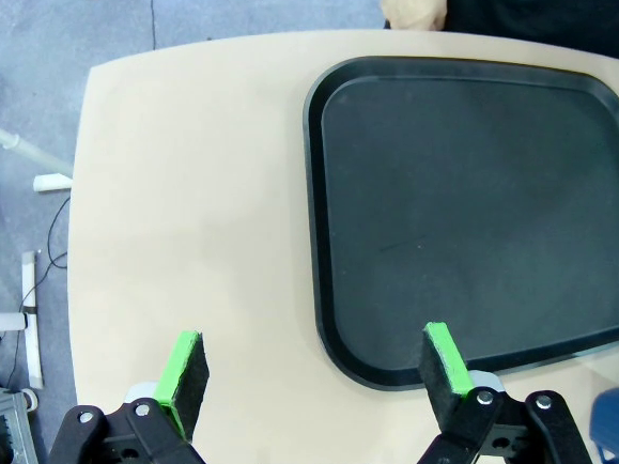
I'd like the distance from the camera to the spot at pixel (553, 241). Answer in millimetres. 288 mm
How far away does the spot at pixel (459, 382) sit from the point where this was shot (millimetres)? 102 mm
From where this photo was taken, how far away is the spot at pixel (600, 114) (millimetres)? 306 mm
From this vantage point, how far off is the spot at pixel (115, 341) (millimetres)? 286 mm
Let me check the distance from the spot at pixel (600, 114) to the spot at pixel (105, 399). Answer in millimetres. 544 mm
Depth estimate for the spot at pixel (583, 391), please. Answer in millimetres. 270 mm
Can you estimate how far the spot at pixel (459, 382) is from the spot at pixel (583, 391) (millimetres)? 286 mm
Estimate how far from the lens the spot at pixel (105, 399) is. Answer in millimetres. 278 mm
